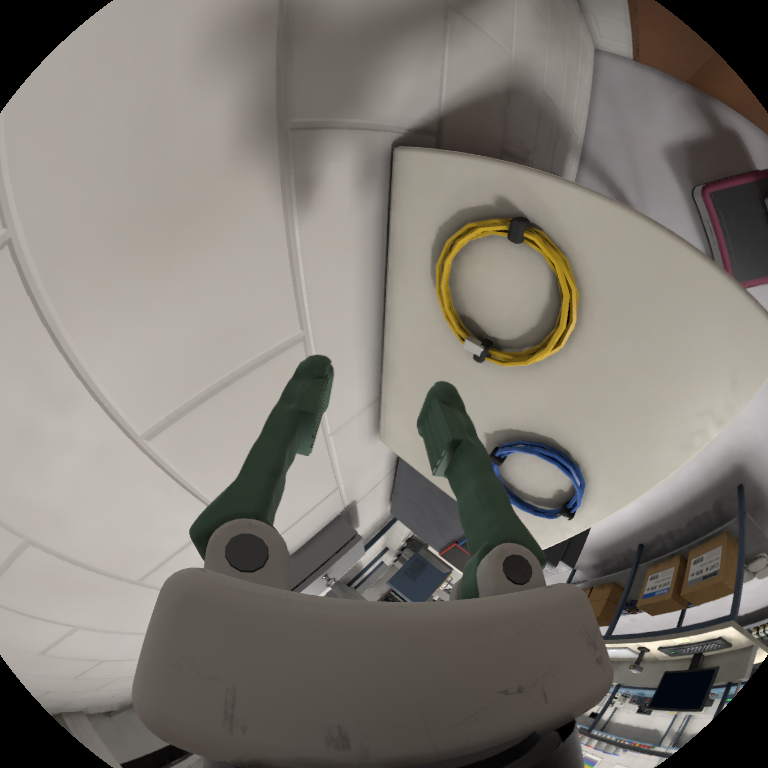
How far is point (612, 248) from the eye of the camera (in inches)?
5.28

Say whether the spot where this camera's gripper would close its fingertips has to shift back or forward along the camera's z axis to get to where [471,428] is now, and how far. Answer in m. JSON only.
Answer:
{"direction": "back", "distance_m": 0.021}

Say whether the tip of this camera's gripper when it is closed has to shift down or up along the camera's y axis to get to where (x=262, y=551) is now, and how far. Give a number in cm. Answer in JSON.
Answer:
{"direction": "down", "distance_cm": 2.8}

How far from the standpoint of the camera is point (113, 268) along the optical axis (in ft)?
0.359

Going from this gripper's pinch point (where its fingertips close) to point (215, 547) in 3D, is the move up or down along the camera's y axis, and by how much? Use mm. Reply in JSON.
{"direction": "down", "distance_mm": 27}

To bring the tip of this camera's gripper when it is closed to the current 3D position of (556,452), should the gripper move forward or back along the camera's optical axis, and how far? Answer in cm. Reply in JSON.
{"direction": "forward", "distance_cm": 12.0}

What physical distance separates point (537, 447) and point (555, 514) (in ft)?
0.391

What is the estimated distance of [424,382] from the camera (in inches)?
14.36

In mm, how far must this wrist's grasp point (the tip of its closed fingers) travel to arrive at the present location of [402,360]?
241

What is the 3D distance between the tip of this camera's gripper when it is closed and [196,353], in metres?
0.164

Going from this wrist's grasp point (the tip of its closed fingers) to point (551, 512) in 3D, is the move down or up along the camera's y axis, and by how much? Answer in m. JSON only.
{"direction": "down", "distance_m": 0.160}

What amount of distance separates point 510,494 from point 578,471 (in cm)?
12.0

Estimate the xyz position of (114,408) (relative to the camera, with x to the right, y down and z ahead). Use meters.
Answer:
(-0.214, 0.019, 0.152)

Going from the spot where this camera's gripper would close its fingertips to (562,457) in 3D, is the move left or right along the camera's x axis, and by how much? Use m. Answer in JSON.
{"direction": "right", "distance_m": 0.192}

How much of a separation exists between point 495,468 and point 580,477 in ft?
0.372

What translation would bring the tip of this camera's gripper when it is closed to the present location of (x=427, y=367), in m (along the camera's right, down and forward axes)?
(0.056, -0.026, 0.209)

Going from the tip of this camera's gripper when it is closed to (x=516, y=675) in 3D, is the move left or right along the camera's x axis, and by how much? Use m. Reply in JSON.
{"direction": "right", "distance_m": 0.024}

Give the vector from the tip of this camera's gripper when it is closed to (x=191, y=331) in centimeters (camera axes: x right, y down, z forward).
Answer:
(-14.6, -4.7, 4.7)

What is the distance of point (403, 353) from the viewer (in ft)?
1.192

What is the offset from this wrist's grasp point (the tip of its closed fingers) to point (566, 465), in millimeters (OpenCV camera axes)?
(194, 79, 110)
